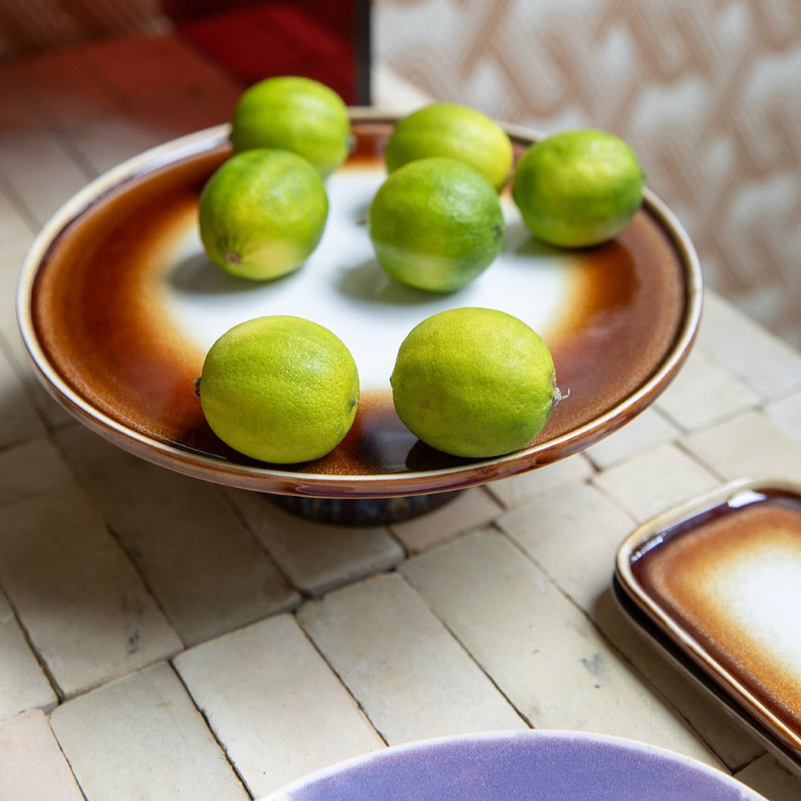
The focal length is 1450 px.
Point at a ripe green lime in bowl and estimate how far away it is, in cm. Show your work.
Pixel: (474, 383)
Opposite edges: (392, 370), (559, 394)
Size in pixels = √((559 - 392)² + (394 - 370)²) = 169 px
Actual size ≈ 6.3 cm
Depth = focal length × actual size / size in pixels = 1450 × 6.3 / 169 = 54.1 cm
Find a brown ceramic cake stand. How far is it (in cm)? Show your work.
Pixel: (176, 306)
Opposite edges: (17, 311), (690, 344)
Size in pixels = √((690 - 17)² + (344 - 311)²) = 674 px
Actual size ≈ 29.0 cm
Depth = focal length × actual size / size in pixels = 1450 × 29.0 / 674 = 62.4 cm
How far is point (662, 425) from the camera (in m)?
0.72
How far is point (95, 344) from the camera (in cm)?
60.5
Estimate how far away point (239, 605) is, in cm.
61.4
